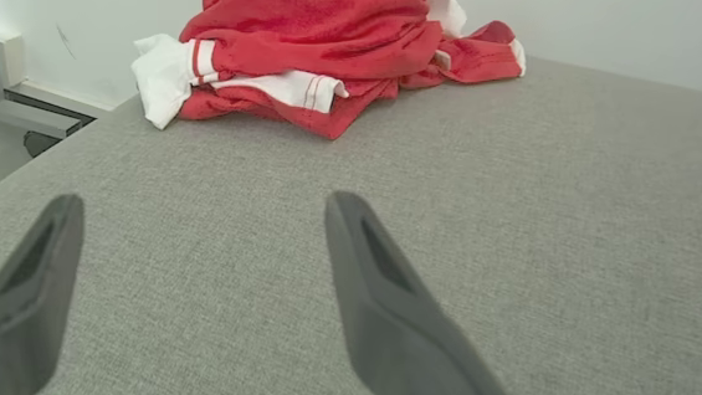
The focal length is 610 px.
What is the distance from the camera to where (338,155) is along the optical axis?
365 millimetres

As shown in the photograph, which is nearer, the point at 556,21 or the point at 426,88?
the point at 426,88

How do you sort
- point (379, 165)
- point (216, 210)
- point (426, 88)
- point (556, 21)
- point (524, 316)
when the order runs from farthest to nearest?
point (556, 21)
point (426, 88)
point (379, 165)
point (216, 210)
point (524, 316)

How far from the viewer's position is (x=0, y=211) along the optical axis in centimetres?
30.9

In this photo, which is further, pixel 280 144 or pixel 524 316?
pixel 280 144

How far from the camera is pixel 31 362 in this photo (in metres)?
0.07

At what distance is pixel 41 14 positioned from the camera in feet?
2.99

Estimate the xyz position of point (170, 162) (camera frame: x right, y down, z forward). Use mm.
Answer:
(-108, -22, 351)

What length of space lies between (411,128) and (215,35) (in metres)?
0.15

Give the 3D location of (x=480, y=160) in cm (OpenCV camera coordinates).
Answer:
(7.2, -2.1, 37.4)

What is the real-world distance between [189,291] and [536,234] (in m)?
0.17

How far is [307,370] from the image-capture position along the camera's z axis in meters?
0.25

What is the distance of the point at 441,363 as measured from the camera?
3.09 inches

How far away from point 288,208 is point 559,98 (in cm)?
23.9

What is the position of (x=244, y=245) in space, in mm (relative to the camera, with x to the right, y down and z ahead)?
(-53, 24, 298)

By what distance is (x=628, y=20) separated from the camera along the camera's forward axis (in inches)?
27.80

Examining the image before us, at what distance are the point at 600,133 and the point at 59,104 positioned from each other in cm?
84.6

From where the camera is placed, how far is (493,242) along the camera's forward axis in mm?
318

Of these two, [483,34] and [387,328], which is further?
[483,34]

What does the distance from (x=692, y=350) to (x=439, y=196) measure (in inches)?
4.98

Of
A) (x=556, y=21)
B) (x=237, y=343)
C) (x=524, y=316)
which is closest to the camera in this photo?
(x=237, y=343)

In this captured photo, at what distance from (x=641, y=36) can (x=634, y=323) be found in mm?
511

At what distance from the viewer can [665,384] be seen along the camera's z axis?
0.27m
